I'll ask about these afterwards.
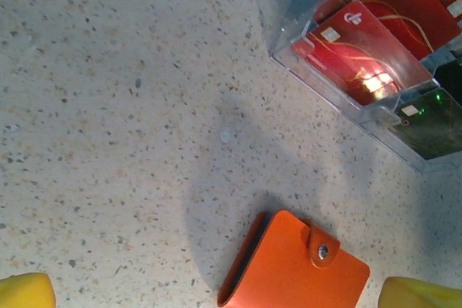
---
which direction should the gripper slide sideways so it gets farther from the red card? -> left
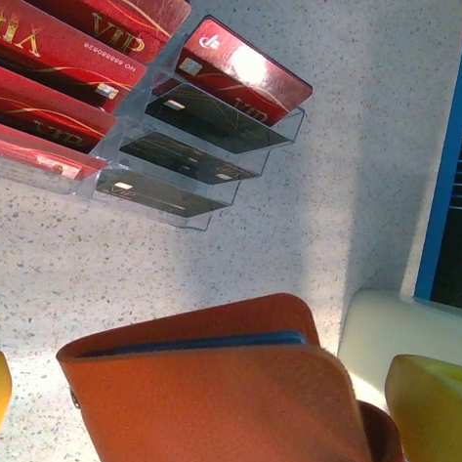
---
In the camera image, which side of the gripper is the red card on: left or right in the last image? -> left
